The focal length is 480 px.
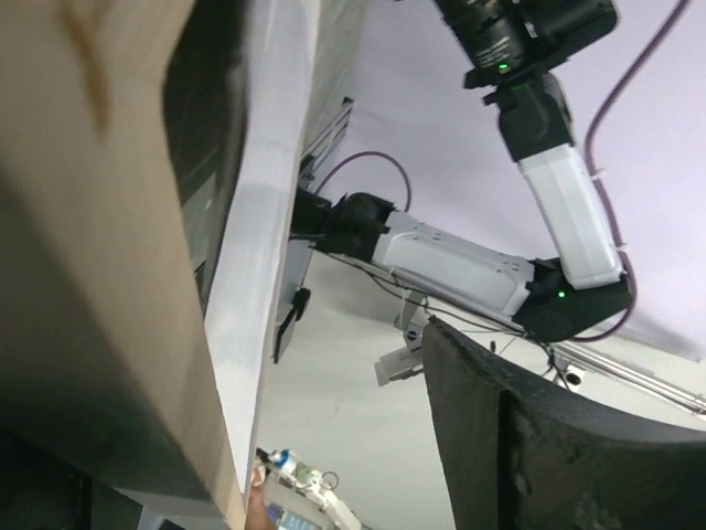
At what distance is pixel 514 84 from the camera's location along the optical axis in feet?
1.488

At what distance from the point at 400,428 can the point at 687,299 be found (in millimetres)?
1105

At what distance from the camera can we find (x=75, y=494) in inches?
3.26

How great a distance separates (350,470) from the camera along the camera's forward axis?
82.58 inches

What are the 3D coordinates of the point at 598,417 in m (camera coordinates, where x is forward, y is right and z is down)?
(0.075, 0.037, 0.023)

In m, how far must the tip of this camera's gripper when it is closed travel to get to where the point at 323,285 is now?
1.252

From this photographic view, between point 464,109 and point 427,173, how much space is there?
135mm

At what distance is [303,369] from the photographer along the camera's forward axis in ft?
5.603

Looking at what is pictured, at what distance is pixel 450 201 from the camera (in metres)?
0.909

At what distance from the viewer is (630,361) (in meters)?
1.029

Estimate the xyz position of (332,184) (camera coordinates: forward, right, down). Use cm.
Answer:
(97.1, -4.4, -16.3)

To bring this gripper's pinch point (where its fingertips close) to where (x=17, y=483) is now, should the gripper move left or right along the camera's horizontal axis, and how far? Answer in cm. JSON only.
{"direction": "left", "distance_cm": 3.3}

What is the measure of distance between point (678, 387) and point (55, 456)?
120.7 centimetres

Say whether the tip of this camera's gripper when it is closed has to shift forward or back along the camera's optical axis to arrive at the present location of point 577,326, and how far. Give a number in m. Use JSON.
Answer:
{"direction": "forward", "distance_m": 0.419}

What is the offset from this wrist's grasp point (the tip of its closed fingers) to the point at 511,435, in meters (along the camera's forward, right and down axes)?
(-0.066, 0.044, 0.011)

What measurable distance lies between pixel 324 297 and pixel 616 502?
54.35 inches

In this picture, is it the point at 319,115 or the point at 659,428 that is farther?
the point at 319,115

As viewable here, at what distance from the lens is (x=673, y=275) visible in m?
0.891

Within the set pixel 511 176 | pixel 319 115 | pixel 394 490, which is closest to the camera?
pixel 319 115

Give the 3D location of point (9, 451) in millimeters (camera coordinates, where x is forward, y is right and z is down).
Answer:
(65, -50, 27)

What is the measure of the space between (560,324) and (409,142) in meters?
0.433

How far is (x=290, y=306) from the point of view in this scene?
42.30 inches

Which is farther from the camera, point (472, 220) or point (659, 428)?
point (472, 220)

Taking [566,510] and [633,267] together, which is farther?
[633,267]

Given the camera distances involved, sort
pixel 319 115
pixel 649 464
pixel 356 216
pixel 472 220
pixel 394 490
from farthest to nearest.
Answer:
1. pixel 394 490
2. pixel 472 220
3. pixel 319 115
4. pixel 356 216
5. pixel 649 464

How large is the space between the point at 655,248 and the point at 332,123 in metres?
0.603

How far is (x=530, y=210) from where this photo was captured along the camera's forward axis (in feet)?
2.852
